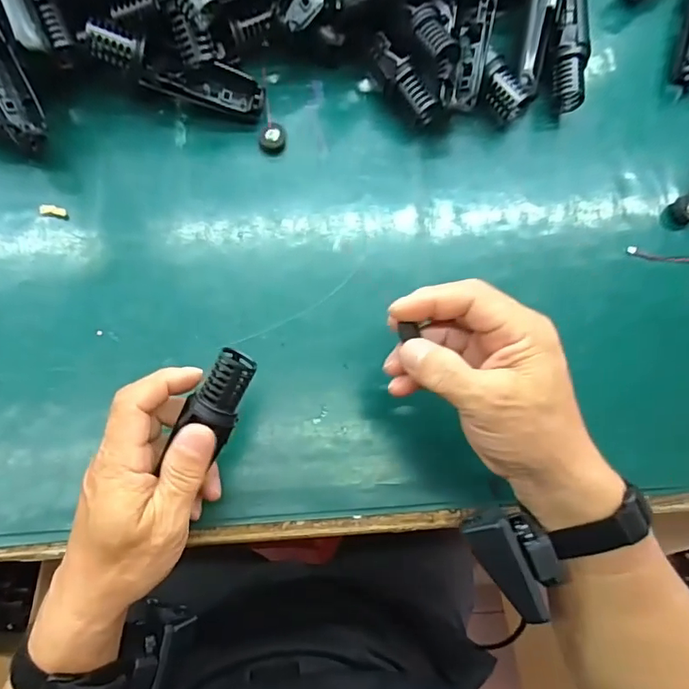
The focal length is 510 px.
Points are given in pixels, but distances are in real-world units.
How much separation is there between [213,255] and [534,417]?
25.0cm

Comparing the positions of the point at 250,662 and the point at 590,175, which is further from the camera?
the point at 590,175

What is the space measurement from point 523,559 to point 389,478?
10.9cm

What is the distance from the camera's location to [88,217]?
0.38 m

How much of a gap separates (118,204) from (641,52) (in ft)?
1.45

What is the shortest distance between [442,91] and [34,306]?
34.1cm

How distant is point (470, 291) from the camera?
0.29m

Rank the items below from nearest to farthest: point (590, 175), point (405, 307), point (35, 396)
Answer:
point (405, 307), point (35, 396), point (590, 175)

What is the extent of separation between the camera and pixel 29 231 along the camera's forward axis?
373 millimetres

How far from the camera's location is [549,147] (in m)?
0.46

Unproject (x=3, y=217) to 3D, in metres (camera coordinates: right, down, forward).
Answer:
(-0.250, -0.089, 0.374)

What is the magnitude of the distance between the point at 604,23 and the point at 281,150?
0.30m

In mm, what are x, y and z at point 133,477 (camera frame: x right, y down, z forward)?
(-114, 73, 257)

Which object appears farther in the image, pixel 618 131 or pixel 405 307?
pixel 618 131

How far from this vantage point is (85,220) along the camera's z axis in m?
0.38

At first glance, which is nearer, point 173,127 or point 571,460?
point 571,460

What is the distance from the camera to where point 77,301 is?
0.36m

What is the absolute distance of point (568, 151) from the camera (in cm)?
45.0

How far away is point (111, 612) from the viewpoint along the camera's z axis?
0.25 meters

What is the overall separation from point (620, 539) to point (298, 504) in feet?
0.64

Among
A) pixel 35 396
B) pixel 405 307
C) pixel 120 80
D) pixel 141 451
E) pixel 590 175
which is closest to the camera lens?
pixel 141 451

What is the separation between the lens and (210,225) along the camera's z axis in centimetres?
39.3

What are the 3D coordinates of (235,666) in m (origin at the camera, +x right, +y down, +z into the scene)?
(-0.088, 0.261, 0.368)
